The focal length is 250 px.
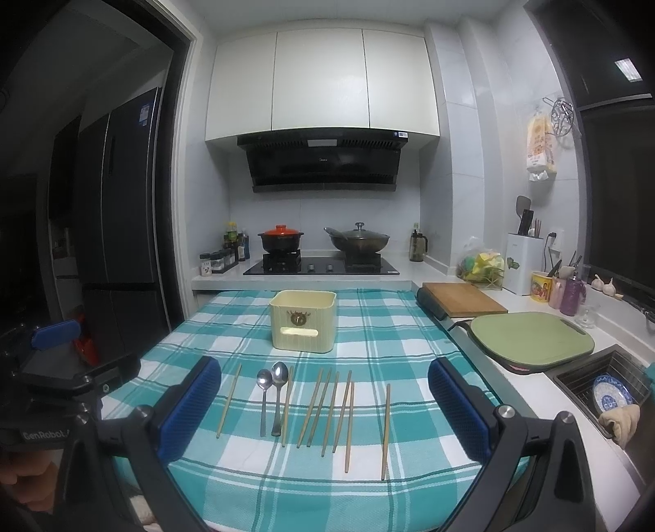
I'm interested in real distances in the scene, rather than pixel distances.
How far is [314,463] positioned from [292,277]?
0.88 metres

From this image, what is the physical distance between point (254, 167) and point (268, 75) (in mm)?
564

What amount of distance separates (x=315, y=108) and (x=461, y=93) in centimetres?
77.0

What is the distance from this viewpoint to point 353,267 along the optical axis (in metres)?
1.27

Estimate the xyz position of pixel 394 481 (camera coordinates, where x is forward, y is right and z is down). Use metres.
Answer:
(0.255, 0.097, 0.272)

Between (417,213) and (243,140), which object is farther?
(417,213)

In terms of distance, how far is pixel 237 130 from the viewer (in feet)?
3.51

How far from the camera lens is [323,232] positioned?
5.188 feet

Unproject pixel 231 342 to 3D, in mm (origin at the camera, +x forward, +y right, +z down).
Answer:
(654, -257, 165)

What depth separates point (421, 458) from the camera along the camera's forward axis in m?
0.29

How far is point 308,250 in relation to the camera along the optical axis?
161.7 cm

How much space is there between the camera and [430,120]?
1.02 meters

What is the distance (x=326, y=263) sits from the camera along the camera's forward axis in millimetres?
1379

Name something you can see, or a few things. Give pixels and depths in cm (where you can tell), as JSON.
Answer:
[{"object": "blue plate", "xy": [612, 393]}, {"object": "teal checked tablecloth", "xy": [393, 327], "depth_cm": 73.8}, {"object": "cream utensil box", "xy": [303, 320], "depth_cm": 59.6}, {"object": "wooden board", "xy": [463, 305], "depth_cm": 68.1}, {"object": "green board", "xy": [532, 338], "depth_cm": 45.4}]

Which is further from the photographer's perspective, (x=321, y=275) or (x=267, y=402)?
(x=321, y=275)

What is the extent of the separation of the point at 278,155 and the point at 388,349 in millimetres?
1176

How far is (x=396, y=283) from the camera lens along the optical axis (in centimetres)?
105.0

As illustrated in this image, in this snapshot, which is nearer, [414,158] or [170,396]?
[170,396]
